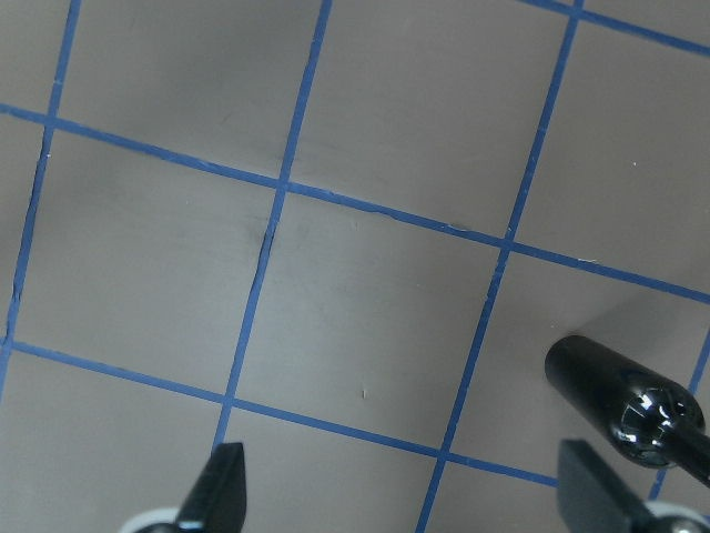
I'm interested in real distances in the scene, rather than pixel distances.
- straight-line distance the spot at pixel [503, 462] to the spot at pixel [257, 345]: 295 millimetres.
- the spot at pixel [202, 159] observed depth: 520 millimetres.
- the spot at pixel [615, 199] depth (from camera): 528 millimetres.
- the spot at pixel [50, 508] camera range: 562 millimetres.
- depth reading for the spot at pixel [514, 484]: 563 millimetres.
- real distance the spot at pixel [50, 508] to the spot at pixel [615, 199]: 692 millimetres.
